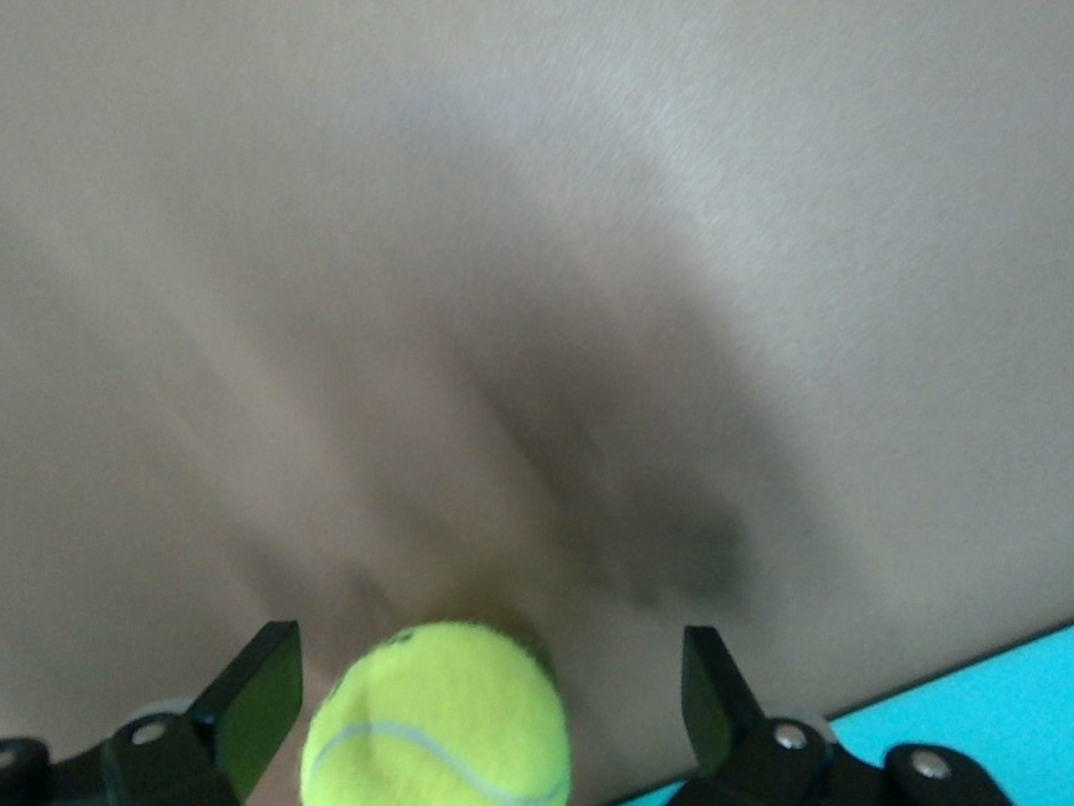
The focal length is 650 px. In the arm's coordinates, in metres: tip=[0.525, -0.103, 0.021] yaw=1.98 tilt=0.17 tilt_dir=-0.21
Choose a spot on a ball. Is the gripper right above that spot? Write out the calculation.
Ball: pixel (445, 717)
Going straight down, the gripper lands at: (498, 642)
Error right in the image ≈ -0.008 m
Error up in the image ≈ -0.003 m
Image right, in the arm's axes = (cos(yaw), sin(yaw)) = (cos(1.98), sin(1.98)) = (-0.398, 0.917)
Image up, in the arm's axes = (-sin(yaw), cos(yaw)) = (-0.917, -0.398)
Move = error right × image right + error up × image up = -0.008 × (-0.398, 0.917) + (-0.003) × (-0.917, -0.398) = (0.006, -0.006) m
Target = tip + move = (0.525, -0.103) + (0.006, -0.006) = (0.531, -0.109) m
Distance to move = √(0.006² + (-0.006)²) = 0.008 m
Lined up (within 0.02 m)? 0.008 < 0.02, so yes
